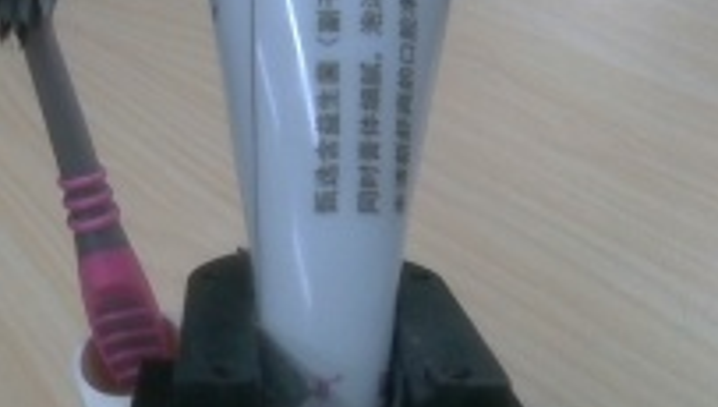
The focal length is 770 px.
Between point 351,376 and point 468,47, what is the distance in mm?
337

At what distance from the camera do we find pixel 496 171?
32.5 cm

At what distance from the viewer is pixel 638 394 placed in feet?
0.79

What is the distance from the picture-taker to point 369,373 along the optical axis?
0.270 feet

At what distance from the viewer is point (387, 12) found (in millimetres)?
76

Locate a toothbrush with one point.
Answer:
[58, 107]

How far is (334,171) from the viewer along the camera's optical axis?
0.259ft

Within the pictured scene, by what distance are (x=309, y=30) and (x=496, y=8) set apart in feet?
1.22

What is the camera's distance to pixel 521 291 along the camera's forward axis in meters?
0.27

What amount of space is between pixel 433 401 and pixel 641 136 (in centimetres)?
28.9

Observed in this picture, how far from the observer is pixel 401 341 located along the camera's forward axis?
0.08 metres

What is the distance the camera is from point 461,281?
27.8cm

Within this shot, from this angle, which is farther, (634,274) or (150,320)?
(634,274)

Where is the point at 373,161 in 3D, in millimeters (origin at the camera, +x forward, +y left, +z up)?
(79, -1, 4)

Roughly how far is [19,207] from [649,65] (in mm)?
292

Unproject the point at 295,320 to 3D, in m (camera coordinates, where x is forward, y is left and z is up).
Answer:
(0.081, 0.007, -0.012)

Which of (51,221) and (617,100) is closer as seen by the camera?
(51,221)

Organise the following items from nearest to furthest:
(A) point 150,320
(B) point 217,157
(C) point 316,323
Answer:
(C) point 316,323
(A) point 150,320
(B) point 217,157
